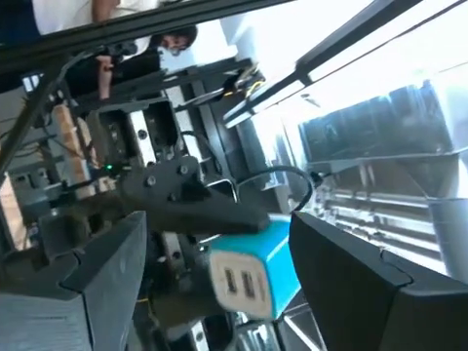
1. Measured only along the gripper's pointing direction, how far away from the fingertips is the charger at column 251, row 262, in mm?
~6 mm.
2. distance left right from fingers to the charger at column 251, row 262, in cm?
1 cm right.
